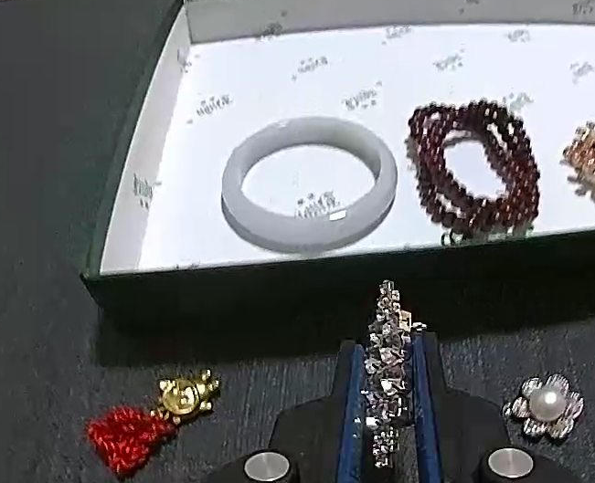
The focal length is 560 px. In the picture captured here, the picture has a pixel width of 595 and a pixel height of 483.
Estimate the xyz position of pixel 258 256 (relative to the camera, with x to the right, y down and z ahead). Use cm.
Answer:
(-1.4, 0.5, 20.4)

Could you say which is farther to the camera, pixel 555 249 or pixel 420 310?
pixel 420 310

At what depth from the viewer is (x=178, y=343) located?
0.600 ft

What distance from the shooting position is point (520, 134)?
216 millimetres

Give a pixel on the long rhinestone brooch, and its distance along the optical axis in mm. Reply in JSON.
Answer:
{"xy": [389, 370], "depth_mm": 121}

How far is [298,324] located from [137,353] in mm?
56

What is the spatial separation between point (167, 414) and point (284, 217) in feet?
0.271

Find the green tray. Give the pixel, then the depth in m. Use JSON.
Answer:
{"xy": [292, 283], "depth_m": 0.162}

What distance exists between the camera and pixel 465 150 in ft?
0.761

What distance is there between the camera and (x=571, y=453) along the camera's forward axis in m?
0.141

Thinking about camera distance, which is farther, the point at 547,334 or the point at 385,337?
the point at 547,334

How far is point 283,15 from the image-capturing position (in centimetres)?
31.0

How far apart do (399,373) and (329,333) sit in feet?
0.200

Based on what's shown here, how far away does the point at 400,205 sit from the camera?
0.213 meters

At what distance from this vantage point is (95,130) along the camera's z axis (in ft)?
0.916

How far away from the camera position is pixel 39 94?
1.049 ft

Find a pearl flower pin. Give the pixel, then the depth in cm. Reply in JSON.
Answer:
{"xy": [545, 404], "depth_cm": 14.6}

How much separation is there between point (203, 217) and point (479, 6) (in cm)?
21.5

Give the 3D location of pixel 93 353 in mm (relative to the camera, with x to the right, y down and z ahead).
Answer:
(-72, 39, 184)

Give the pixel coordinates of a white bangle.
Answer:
(310, 184)
